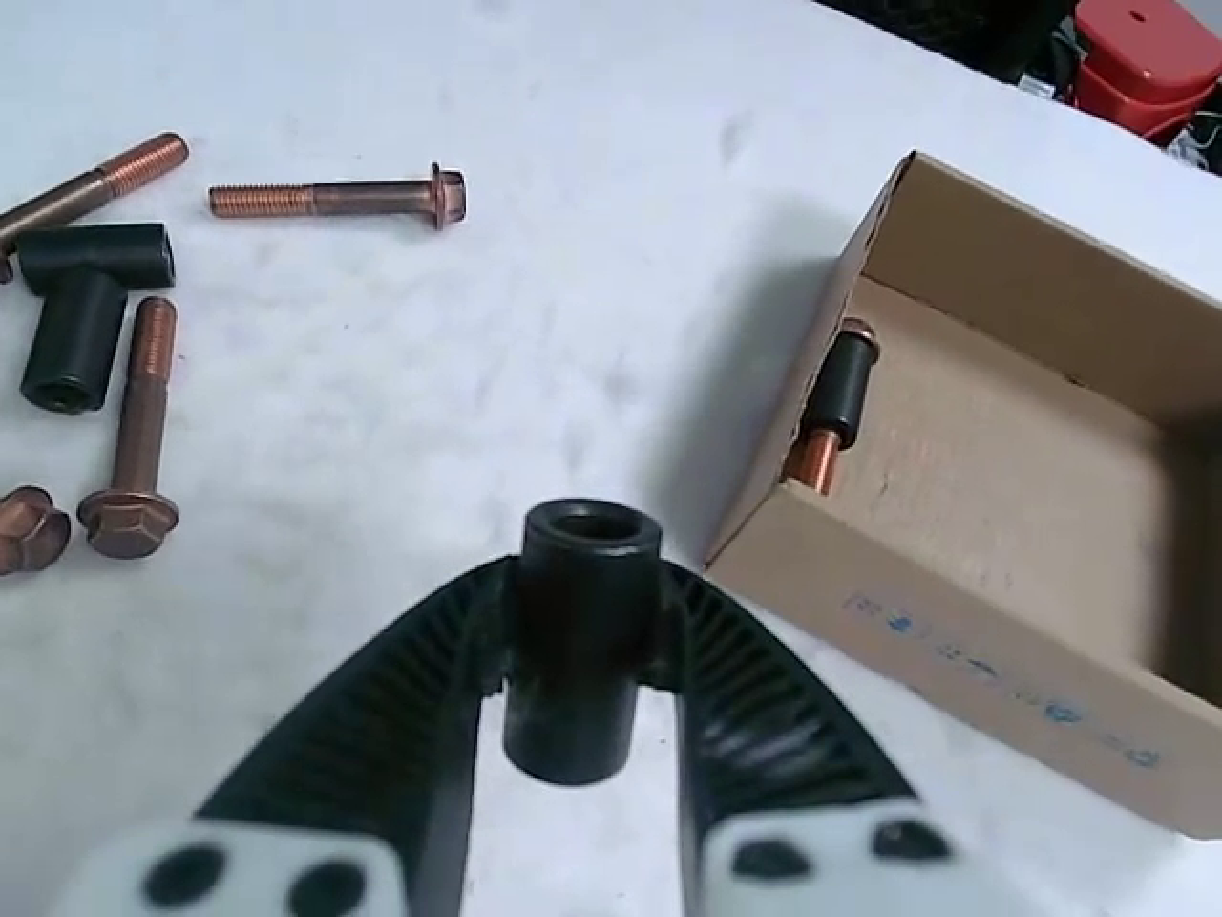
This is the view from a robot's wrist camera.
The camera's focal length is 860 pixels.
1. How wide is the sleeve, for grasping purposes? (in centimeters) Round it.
about 2cm
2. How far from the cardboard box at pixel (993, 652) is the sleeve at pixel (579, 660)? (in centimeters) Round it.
about 11cm
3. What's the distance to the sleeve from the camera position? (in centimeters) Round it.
about 12cm
